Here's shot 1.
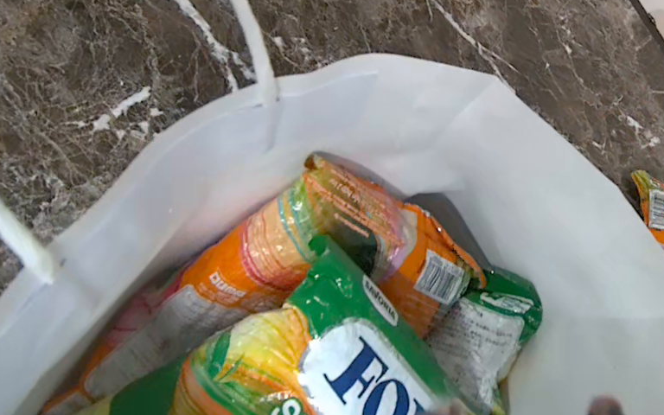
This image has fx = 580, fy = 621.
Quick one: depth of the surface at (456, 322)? Looks like 30.6 centimeters.
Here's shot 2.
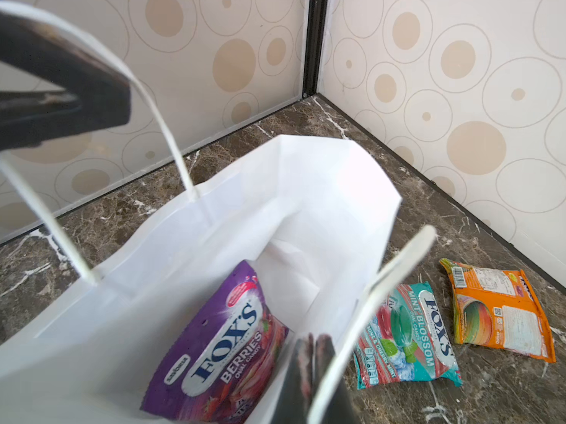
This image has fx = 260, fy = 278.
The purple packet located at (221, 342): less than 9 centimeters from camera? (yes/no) No
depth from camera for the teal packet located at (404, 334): Its depth is about 34.8 centimeters.
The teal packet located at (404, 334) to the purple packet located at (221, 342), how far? They're about 28.1 centimeters apart.
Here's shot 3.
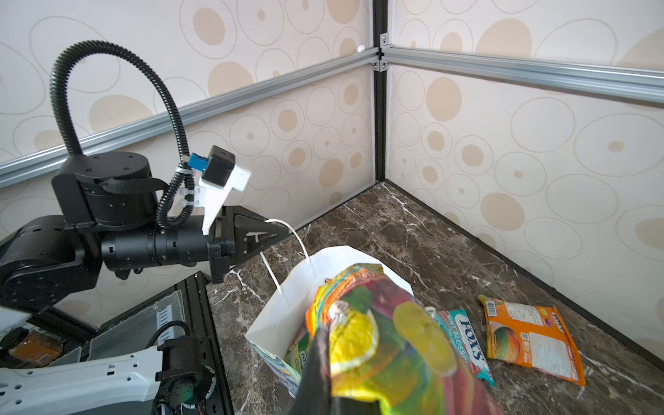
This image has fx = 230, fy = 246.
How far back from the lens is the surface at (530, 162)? 50.7 centimeters or so.
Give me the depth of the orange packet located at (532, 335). Close to 46.3 centimeters.
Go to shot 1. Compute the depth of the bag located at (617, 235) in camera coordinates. Maybe 21.9 centimeters.
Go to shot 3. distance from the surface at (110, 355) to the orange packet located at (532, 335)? About 96.8 centimeters.
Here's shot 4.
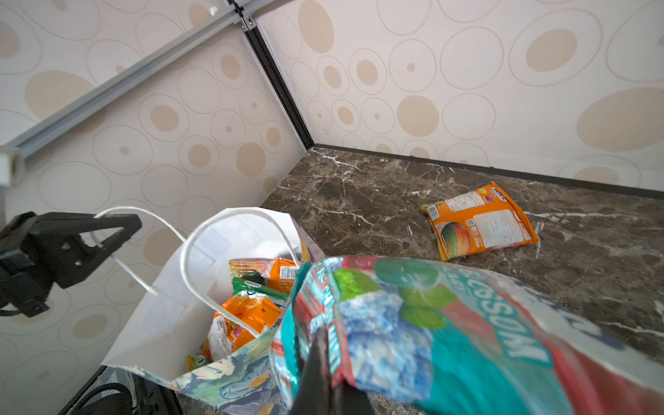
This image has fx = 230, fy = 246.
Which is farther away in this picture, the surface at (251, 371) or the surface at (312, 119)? That's the surface at (312, 119).
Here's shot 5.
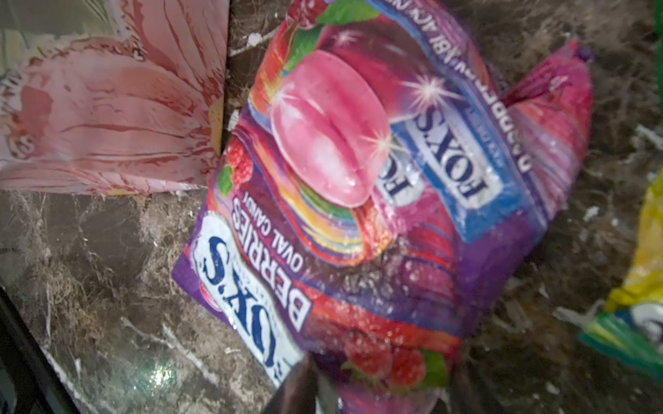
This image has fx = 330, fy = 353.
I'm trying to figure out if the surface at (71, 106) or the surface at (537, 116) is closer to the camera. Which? The surface at (537, 116), I think.
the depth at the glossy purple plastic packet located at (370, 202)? That's 8.0 centimeters.
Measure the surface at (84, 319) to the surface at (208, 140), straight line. They're about 15.3 centimeters apart.
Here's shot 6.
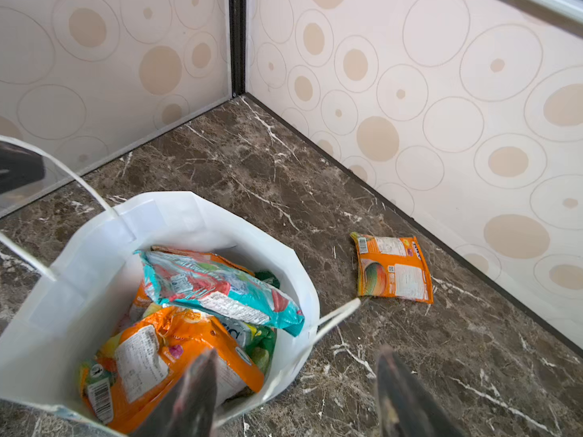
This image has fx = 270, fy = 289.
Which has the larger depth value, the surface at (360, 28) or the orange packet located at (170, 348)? The surface at (360, 28) is deeper.
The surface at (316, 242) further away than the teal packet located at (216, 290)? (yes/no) Yes
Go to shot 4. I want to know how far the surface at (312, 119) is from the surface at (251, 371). 74.2 centimeters
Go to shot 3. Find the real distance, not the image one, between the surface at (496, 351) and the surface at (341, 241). Estimated: 44.2 centimeters.
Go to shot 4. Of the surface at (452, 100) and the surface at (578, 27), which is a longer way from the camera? The surface at (452, 100) is farther.
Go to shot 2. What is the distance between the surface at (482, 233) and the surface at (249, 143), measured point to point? 51.7 centimeters
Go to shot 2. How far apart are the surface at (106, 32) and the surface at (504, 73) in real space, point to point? I'd say 61.2 centimeters.
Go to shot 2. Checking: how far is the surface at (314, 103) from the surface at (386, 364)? ~56.7 centimeters
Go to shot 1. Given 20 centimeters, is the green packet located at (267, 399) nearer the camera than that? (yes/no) No
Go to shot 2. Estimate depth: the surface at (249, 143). Maybe 58.0 centimeters.
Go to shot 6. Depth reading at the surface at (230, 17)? About 65.0 centimeters.
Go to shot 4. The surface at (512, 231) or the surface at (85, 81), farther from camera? Looks like the surface at (85, 81).
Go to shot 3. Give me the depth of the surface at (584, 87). About 36.6 centimeters.
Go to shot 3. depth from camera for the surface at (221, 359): Roughly 54.5 centimeters.
